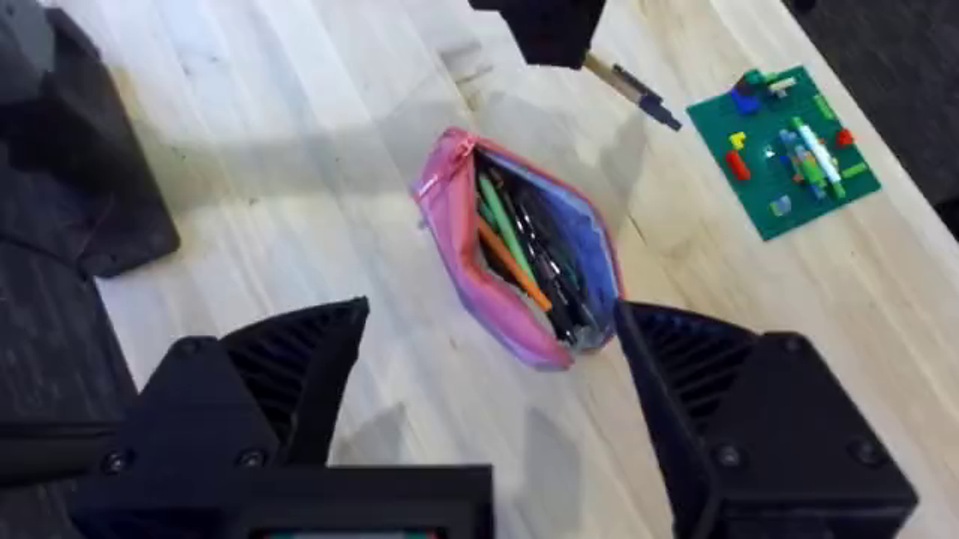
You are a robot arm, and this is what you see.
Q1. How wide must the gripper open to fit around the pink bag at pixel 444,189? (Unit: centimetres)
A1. 12.4

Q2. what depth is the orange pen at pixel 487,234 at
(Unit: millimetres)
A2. 463

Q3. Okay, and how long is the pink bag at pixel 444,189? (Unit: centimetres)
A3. 21.6

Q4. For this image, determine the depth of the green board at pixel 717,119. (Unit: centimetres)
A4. 57.7

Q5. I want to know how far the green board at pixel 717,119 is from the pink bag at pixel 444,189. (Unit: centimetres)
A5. 32.1

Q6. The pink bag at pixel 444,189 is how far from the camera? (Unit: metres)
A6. 0.444

